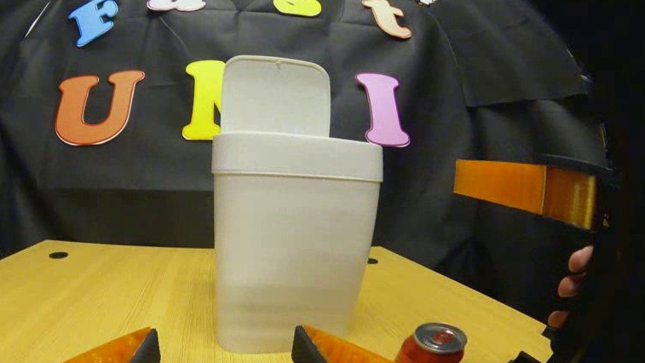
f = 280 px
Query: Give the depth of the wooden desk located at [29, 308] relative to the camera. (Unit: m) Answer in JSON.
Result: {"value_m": 0.172}
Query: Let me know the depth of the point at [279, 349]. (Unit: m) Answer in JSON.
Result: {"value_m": 0.269}
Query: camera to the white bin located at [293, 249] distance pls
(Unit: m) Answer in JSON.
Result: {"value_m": 0.261}
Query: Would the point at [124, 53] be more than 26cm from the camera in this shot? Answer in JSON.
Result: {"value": true}
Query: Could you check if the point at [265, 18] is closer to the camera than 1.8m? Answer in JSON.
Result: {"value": true}
